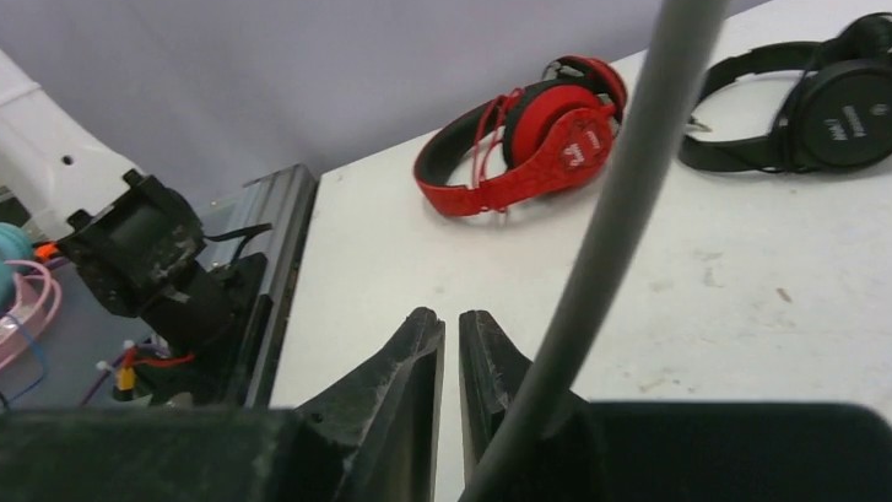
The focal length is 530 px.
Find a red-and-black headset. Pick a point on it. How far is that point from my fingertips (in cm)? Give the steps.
Where the fingertips would meet: at (450, 321), depth ~ 14.9 cm
Red-and-black headset: at (561, 115), depth ~ 40.9 cm
Forward = object depth - fingertip depth = 40.9 - 14.9 = 26.0 cm
Right of the fingertips ~ 8.0 cm
Down from the fingertips ~ -12.5 cm
Distance = sqrt(forward**2 + right**2 + down**2) = sqrt(26.0**2 + 8.0**2 + (-12.5)**2) = 29.9 cm
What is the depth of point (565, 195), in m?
0.453
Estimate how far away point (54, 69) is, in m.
0.602
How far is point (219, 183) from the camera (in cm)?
70.8
